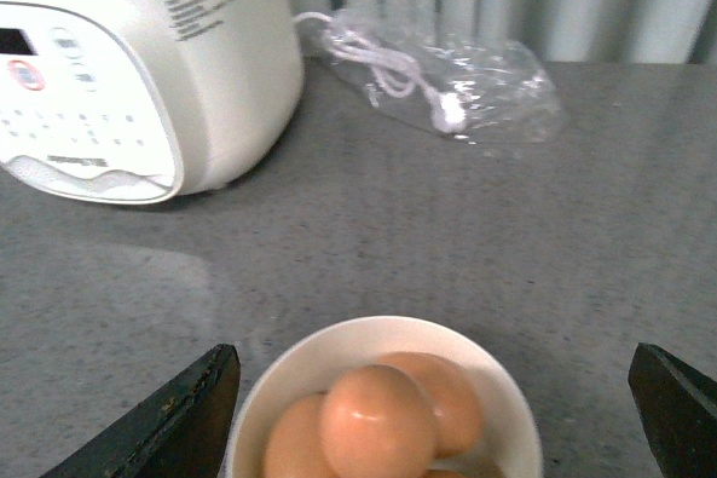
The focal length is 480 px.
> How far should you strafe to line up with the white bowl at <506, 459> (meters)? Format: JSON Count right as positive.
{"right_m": 0.039}
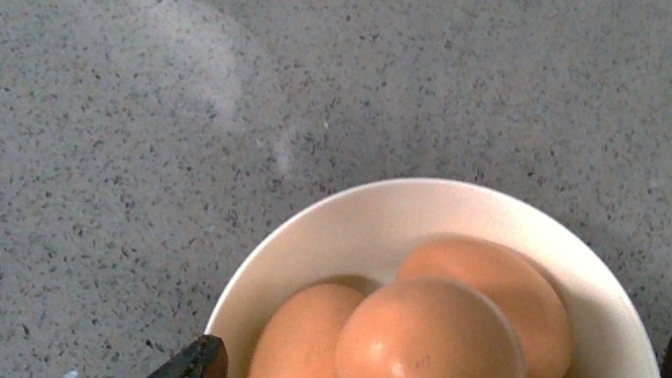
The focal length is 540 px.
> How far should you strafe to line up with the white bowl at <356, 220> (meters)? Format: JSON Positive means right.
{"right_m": -0.019}
